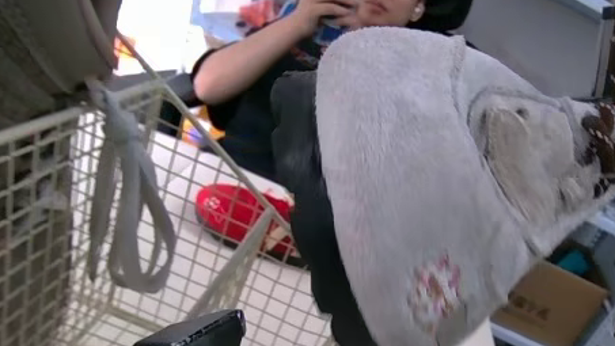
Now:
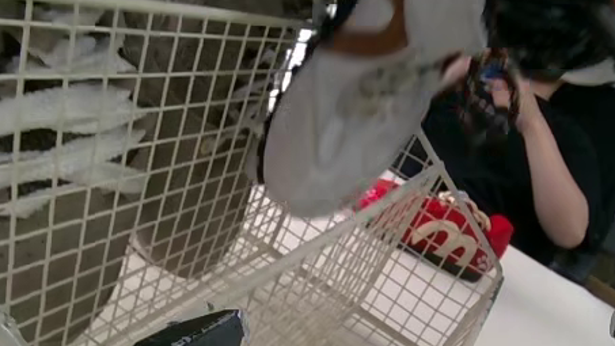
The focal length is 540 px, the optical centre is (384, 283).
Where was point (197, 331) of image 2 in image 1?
on the gripper
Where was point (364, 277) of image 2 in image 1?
hidden
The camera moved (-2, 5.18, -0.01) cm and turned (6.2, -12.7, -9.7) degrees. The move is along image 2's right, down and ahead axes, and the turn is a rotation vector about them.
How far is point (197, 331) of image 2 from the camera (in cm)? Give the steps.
Match in image 1: it moves with the camera, so can't triangulate
Depth ≈ 8.2 cm
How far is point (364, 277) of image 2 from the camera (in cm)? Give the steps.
Match in image 1: hidden, so can't triangulate
Depth ≈ 35.3 cm
